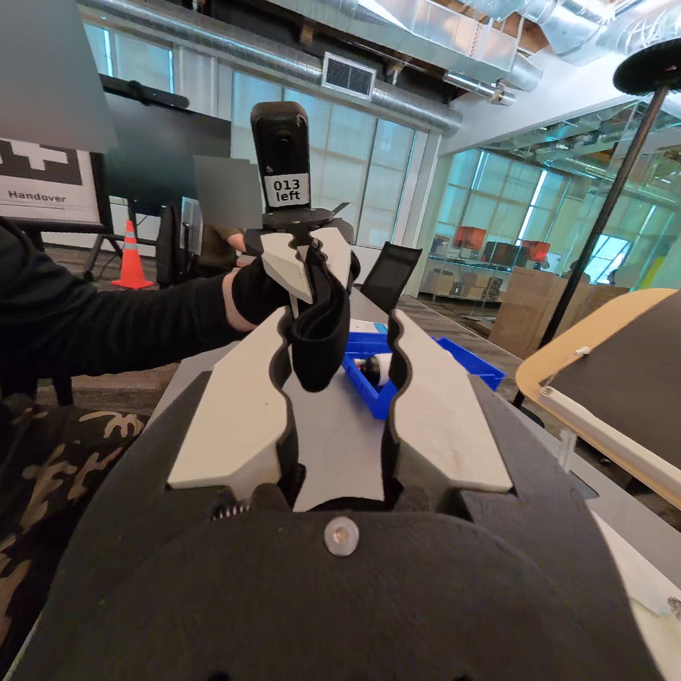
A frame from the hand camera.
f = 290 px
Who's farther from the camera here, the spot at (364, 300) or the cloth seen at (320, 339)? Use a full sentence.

For the spot at (364, 300) versus the cloth seen at (320, 339), the deeper object is the spot at (364, 300).

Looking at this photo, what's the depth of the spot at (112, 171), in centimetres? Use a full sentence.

The distance between the lens and the spot at (112, 171) is 301.4 cm.

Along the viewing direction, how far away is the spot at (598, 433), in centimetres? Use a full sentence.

In camera coordinates, the spot at (598, 433) has a depth of 29.8 cm.

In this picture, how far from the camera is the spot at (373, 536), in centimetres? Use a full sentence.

The distance between the lens and the spot at (373, 536) is 5.0 cm.

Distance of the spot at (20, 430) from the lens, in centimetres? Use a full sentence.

The range from the camera to the spot at (20, 430) is 36.4 cm.

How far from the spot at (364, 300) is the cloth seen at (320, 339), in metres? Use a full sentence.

The 3D distance between the cloth seen at (320, 339) and the spot at (364, 300) comes to 1.460 m.

